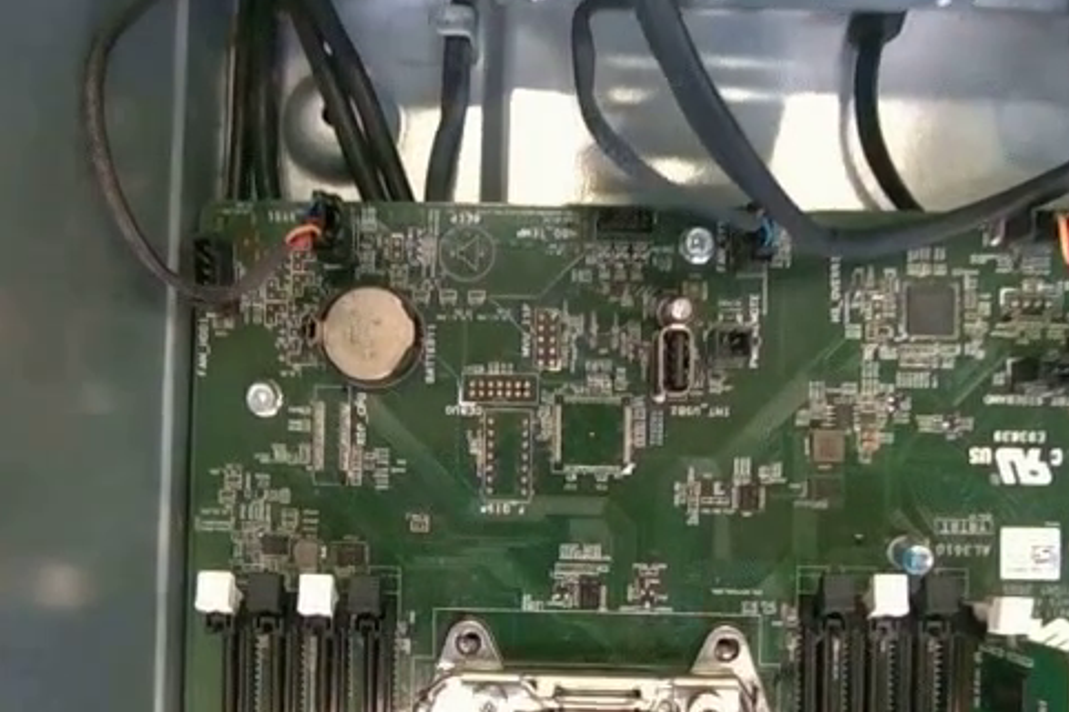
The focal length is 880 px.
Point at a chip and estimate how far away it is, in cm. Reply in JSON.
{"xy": [932, 309], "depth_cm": 19.2}
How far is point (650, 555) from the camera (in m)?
0.192
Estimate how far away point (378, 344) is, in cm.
18.7
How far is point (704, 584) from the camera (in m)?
0.191
